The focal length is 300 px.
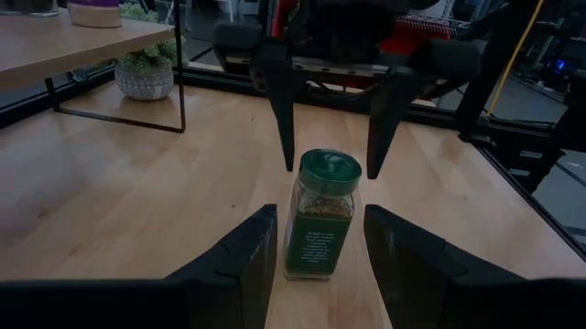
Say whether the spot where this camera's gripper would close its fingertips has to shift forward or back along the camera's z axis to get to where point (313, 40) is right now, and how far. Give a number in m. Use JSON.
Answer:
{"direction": "forward", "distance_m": 0.093}

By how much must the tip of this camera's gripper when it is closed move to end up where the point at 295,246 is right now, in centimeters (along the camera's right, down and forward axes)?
(-1.0, 3.9, 10.8)

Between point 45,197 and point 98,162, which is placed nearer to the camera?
point 45,197

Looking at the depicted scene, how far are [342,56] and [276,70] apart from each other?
0.050 metres

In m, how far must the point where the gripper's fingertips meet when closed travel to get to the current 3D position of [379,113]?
0.126

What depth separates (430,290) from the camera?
0.213 ft

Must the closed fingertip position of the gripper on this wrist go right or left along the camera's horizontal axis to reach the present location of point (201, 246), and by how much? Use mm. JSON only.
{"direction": "left", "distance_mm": 93}

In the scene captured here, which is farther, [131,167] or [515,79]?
[515,79]

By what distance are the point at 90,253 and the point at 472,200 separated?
432 millimetres

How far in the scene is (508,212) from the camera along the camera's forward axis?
1.250 ft

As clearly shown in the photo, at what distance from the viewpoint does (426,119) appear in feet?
1.997

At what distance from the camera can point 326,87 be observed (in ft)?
2.039

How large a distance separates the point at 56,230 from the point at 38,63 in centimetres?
14.3

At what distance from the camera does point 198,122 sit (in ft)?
1.551

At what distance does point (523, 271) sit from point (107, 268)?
0.382 meters

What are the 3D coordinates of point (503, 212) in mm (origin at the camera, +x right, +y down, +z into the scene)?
(269, 58, 379)

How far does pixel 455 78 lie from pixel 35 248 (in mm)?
349

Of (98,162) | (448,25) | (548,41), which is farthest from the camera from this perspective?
(548,41)

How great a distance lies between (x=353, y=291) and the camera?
247 millimetres

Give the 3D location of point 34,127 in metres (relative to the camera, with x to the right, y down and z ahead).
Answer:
(-0.347, -0.053, 0.391)

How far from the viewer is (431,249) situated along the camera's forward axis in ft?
0.232

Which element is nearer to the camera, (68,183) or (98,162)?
(68,183)

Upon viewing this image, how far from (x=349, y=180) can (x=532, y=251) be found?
272mm

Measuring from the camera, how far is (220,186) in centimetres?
34.0

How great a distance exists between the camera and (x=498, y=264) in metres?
0.297

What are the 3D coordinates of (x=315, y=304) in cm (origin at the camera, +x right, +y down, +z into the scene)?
(1.6, 10.8, 23.1)

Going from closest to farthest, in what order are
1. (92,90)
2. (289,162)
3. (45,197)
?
1. (289,162)
2. (45,197)
3. (92,90)
